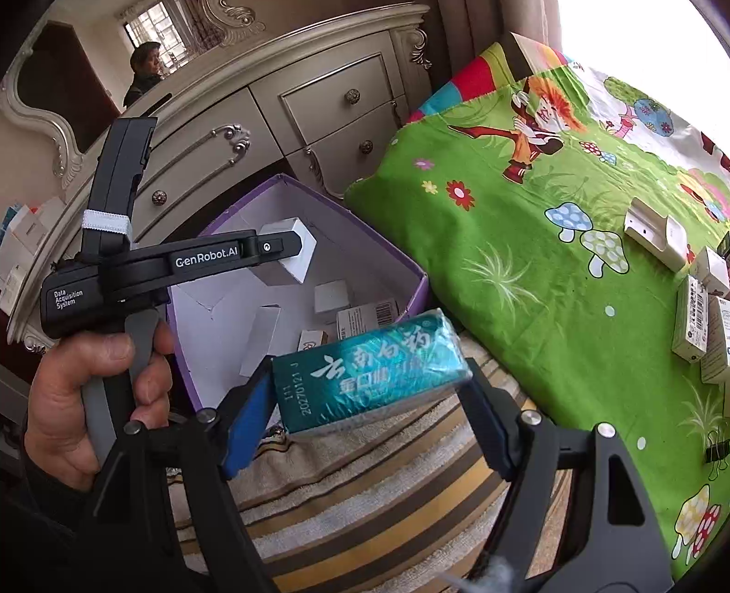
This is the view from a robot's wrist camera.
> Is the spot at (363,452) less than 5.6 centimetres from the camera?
no
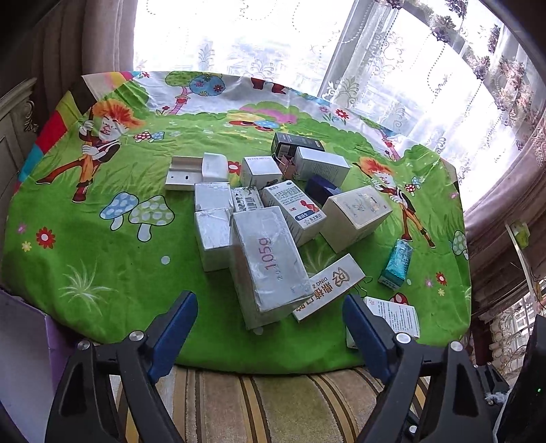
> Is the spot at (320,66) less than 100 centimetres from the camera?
yes
